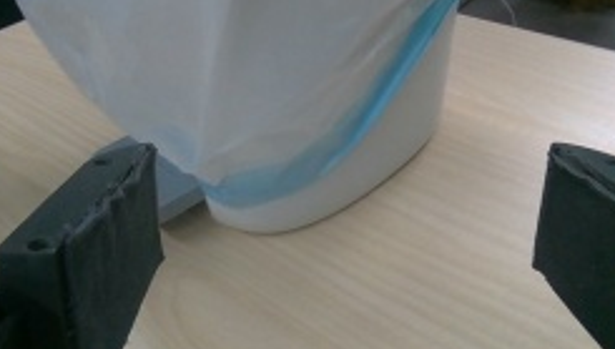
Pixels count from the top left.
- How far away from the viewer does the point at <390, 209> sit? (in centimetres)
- Approximately 30 cm.
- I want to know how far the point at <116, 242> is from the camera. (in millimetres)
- Approximately 79 mm.
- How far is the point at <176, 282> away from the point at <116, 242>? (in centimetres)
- Approximately 20 cm.
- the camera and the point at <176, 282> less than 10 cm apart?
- No.
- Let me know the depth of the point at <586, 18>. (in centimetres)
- Approximately 179 cm.
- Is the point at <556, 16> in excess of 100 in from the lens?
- No.
